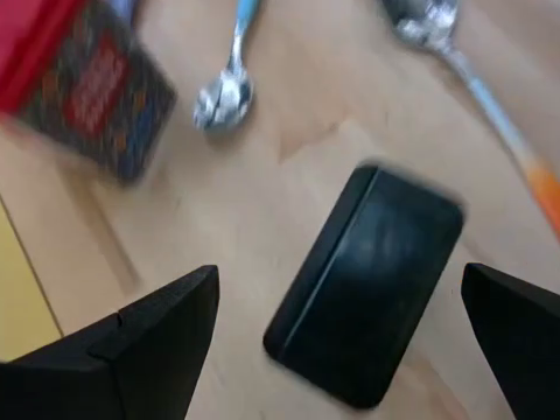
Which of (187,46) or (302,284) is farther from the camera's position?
(187,46)

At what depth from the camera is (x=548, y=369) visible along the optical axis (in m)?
0.069

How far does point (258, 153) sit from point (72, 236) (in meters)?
0.103

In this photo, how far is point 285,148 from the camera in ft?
0.633

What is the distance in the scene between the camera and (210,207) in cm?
19.2

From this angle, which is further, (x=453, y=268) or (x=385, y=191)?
(x=453, y=268)

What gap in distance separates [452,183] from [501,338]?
0.105m

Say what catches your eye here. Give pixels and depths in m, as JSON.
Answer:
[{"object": "dark green tin", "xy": [368, 284], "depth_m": 0.088}]

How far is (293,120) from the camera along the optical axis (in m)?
0.196

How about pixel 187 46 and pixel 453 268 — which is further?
pixel 187 46

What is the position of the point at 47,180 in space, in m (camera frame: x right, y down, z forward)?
(-0.124, -0.016, 0.210)

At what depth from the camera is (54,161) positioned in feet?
0.700

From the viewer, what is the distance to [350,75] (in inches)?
7.80

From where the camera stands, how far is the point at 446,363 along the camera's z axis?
153mm

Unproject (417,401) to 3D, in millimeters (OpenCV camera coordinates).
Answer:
(57, 79, 151)

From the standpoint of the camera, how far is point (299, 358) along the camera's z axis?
0.282 feet

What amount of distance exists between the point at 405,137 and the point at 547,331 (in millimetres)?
130

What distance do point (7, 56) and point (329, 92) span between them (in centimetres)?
13.4
